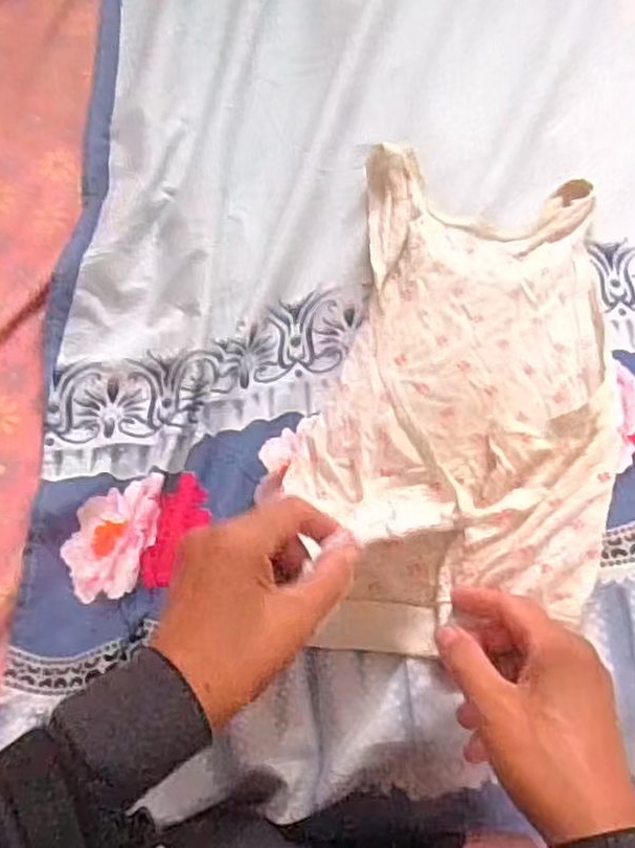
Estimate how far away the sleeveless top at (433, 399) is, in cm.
50.5
